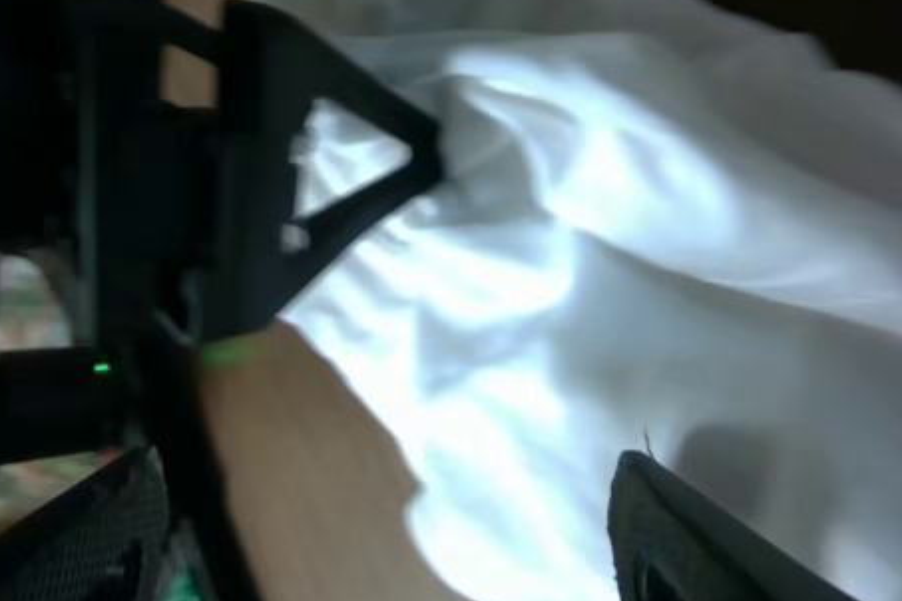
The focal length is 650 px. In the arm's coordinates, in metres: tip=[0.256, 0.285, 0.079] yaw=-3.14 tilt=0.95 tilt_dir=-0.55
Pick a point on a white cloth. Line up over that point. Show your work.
White cloth: at (701, 273)
Spot straight below the gripper: (657, 421)
Error right in the picture ≈ 0.011 m
Error up in the picture ≈ 0.034 m
Picture right, in the arm's axes = (cos(yaw), sin(yaw)) = (cos(-3.14), sin(-3.14)) = (-1.000, -0.002)
Picture up, in the arm's axes = (-sin(yaw), cos(yaw)) = (0.002, -1.000)
Move = error right · picture right + error up · picture up = 0.011 · (-1.000, -0.002) + 0.034 · (0.002, -1.000) = (-0.011, -0.034) m
New position = tip + move = (0.256, 0.285) + (-0.011, -0.034) = (0.245, 0.251) m
Distance to move = √((-0.011)² + (-0.034)²) = 0.036 m
Lined up to begin with (within 0.02 m)? 0.036 ≥ 0.02, so no
